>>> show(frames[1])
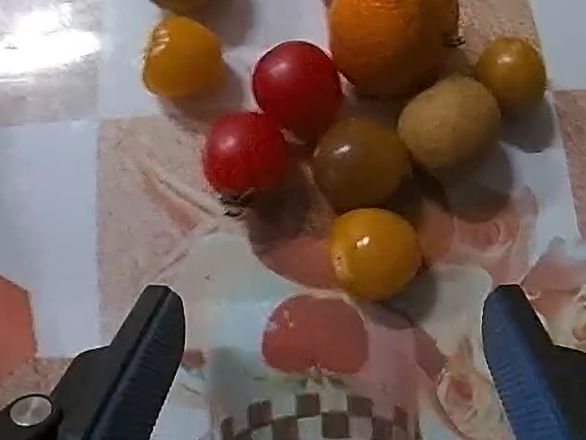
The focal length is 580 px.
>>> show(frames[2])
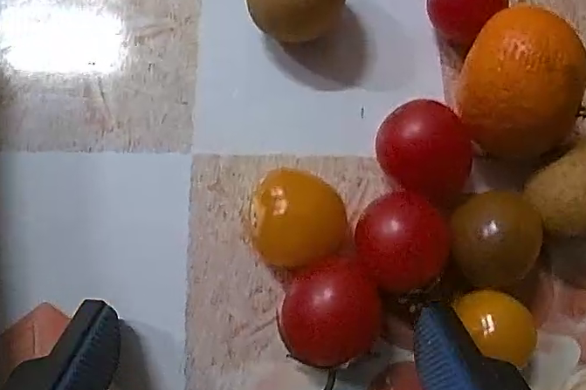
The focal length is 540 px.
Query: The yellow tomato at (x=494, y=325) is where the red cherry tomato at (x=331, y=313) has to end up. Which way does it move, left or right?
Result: right
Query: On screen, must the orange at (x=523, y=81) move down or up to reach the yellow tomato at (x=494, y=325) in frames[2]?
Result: down
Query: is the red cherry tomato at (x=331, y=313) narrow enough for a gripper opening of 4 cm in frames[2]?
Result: Yep
